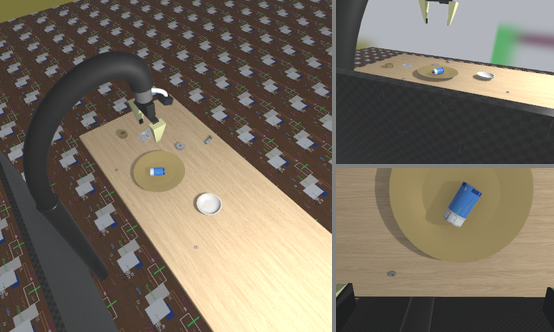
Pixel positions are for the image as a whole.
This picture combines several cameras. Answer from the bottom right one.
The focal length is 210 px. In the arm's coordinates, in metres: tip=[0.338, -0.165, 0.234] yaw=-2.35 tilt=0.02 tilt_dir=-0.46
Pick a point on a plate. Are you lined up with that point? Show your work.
Plate: at (442, 175)
Going straight down, the gripper lands at: (453, 211)
Error right in the picture ≈ -0.018 m
Error up in the picture ≈ 0.050 m
Picture right, in the arm's axes = (cos(yaw), sin(yaw)) = (cos(-2.35), sin(-2.35)) = (-0.703, -0.711)
Picture up, in the arm's axes = (-sin(yaw), cos(yaw)) = (0.711, -0.703)
Move = error right × picture right + error up × picture up = -0.018 × (-0.703, -0.711) + 0.050 × (0.711, -0.703) = (0.048, -0.022) m
Goal = tip + move = (0.338, -0.165) + (0.048, -0.022) = (0.386, -0.187) m
Distance to move = √(0.048² + (-0.022)²) = 0.053 m
Lined up (within 0.02 m)? 0.053 ≥ 0.02, so no
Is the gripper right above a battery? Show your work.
Battery: at (461, 204)
Going straight down, the gripper lands at: (453, 211)
Error right in the picture ≈ 0.012 m
Error up in the picture ≈ 0.012 m
Picture right, in the arm's axes = (cos(yaw), sin(yaw)) = (cos(-2.35), sin(-2.35)) = (-0.703, -0.711)
Picture up, in the arm's axes = (-sin(yaw), cos(yaw)) = (0.711, -0.703)
Move = error right × picture right + error up × picture up = 0.012 × (-0.703, -0.711) + 0.012 × (0.711, -0.703) = (0.000, -0.017) m
Goal = tip + move = (0.338, -0.165) + (0.000, -0.017) = (0.338, -0.182) m
Distance to move = √(0.000² + (-0.017)²) = 0.017 m
Lined up (within 0.02 m)? 0.017 < 0.02, so yes
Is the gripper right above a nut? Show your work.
Nut: at (392, 275)
Going straight down, the gripper lands at: (453, 211)
Error right in the picture ≈ -0.108 m
Error up in the picture ≈ -0.127 m
Picture right, in the arm's axes = (cos(yaw), sin(yaw)) = (cos(-2.35), sin(-2.35)) = (-0.703, -0.711)
Picture up, in the arm's axes = (-sin(yaw), cos(yaw)) = (0.711, -0.703)
Move = error right × picture right + error up × picture up = -0.108 × (-0.703, -0.711) + (-0.127) × (0.711, -0.703) = (-0.014, 0.166) m
Goal = tip + move = (0.338, -0.165) + (-0.014, 0.166) = (0.324, 0.001) m
Distance to move = √((-0.014)² + 0.166²) = 0.167 m
Lined up (within 0.02 m)? 0.167 ≥ 0.02, so no
